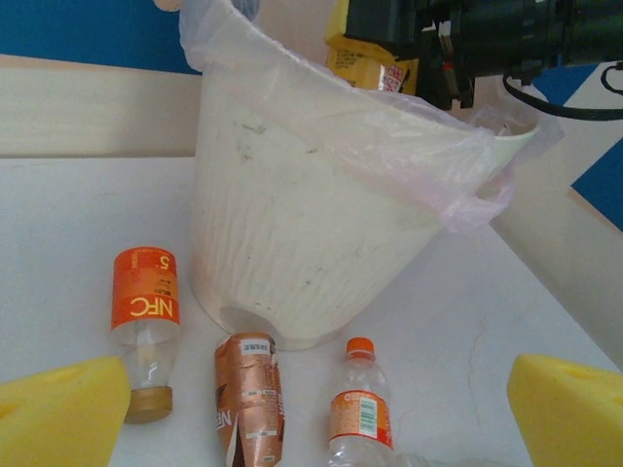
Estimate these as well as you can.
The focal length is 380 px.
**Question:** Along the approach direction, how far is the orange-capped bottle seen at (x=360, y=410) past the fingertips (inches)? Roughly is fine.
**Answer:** 7 inches.

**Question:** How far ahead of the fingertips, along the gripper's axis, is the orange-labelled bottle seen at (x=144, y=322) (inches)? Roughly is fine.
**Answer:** 8 inches.

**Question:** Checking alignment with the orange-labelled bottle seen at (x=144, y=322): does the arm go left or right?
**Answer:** Left.

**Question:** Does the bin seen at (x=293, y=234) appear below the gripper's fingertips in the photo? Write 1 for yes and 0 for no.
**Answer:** 0.

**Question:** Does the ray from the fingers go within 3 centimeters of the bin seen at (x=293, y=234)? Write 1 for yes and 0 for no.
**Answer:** 0

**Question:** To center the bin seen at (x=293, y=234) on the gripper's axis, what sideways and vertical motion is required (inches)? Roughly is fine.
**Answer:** Left: 1 inch and down: 2 inches.

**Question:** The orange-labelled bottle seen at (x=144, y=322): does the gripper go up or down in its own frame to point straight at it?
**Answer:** Down.

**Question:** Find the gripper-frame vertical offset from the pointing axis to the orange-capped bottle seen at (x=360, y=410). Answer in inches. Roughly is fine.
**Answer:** Down: 8 inches.

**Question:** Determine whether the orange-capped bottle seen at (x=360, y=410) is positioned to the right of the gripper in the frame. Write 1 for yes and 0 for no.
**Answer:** 1

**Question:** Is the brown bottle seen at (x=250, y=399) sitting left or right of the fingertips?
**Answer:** Left.

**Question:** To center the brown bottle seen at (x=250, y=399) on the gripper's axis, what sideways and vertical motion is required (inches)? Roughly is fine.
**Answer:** Left: 2 inches and down: 7 inches.

